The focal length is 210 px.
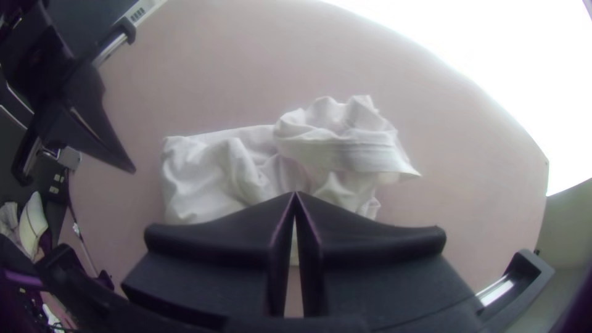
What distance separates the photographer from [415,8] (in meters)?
0.360

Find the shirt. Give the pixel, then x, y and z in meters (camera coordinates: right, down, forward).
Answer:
(247, 167), at (-0.042, 0.022, 0.179)

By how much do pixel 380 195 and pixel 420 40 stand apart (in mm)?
309

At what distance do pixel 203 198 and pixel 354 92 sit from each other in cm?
23.9

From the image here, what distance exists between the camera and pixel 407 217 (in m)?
0.221

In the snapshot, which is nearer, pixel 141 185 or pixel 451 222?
pixel 451 222

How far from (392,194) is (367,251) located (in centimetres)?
22.4

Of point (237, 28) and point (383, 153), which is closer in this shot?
point (383, 153)

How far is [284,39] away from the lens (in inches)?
13.80

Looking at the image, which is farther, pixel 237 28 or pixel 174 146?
pixel 237 28

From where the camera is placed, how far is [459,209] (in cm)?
21.2

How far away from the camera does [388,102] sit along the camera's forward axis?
28.2cm

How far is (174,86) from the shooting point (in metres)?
0.340

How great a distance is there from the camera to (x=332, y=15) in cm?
36.8

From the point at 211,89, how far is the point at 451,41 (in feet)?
1.605

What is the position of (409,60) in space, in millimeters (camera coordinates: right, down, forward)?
(194, -140, 308)

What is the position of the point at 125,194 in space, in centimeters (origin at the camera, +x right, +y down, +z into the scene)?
(-29.5, 9.2, 26.8)

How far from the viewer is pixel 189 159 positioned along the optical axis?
0.623ft
